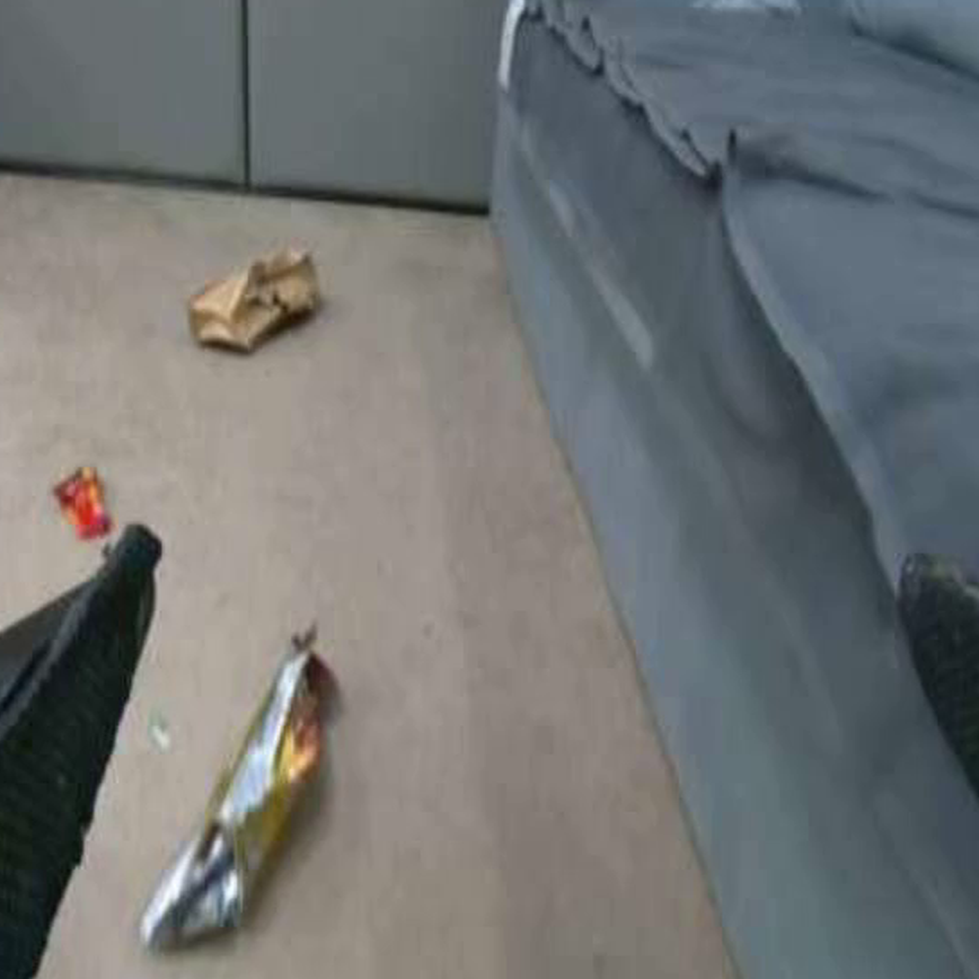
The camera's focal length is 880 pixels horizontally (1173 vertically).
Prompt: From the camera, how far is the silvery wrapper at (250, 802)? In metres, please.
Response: approx. 0.518 m

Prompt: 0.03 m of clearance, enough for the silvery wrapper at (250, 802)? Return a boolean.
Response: false

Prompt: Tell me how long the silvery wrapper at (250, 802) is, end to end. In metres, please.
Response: approx. 0.193 m

